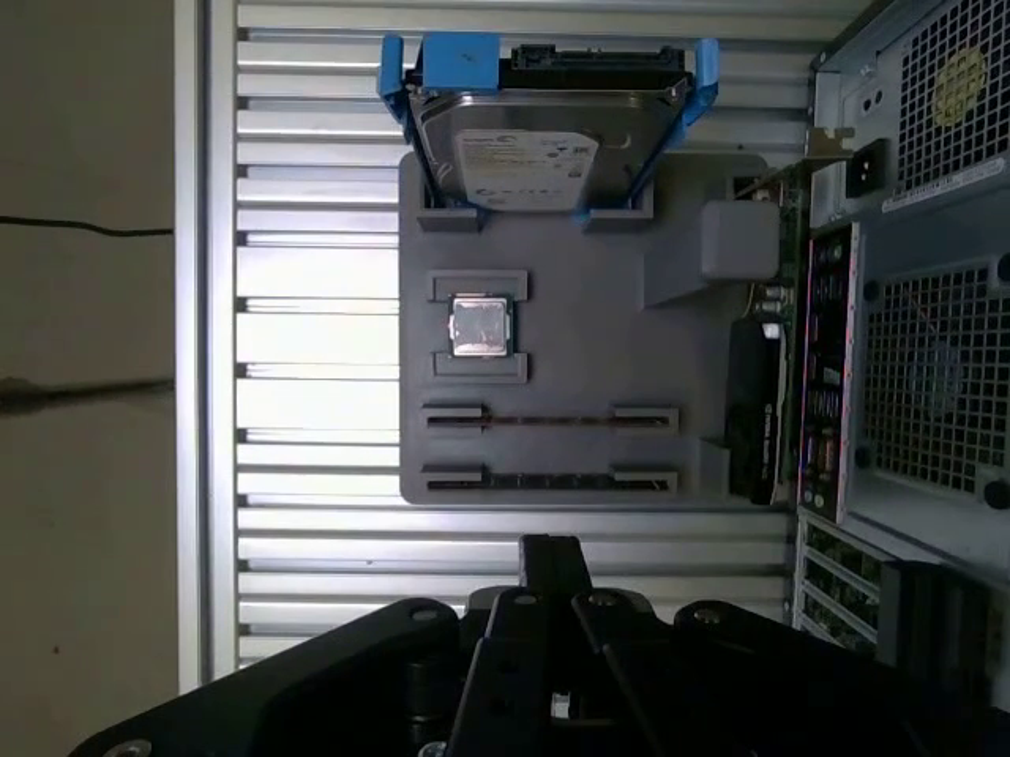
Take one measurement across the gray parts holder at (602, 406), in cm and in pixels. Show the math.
Physical span ≈ 16.3 cm
Opposite edges: (588, 218), (588, 502)
Span in the image = 502 - 218 = 284 px
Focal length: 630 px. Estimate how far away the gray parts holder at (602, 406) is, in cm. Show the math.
Distance from the camera = focal length · physical span / span in the image = 630 · 16.3 / 284 = 36.2 cm
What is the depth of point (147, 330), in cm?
117.2
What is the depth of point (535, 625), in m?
0.103
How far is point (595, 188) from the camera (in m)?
0.311
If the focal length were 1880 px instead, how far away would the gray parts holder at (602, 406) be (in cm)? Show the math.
Distance from the camera = focal length · physical span / span in the image = 1880 · 16.3 / 284 = 107.9 cm
